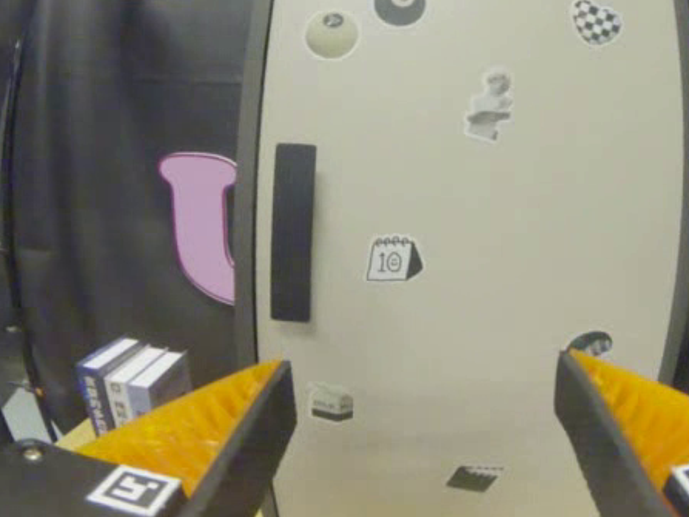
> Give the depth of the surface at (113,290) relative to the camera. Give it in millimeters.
904 millimeters
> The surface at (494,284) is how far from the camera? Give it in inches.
15.5 inches
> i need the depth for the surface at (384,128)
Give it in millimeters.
377 millimeters
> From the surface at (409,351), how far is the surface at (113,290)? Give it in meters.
0.696 meters
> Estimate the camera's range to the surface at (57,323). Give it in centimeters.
90.4 centimeters
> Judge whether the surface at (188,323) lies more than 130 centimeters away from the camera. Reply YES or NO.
NO
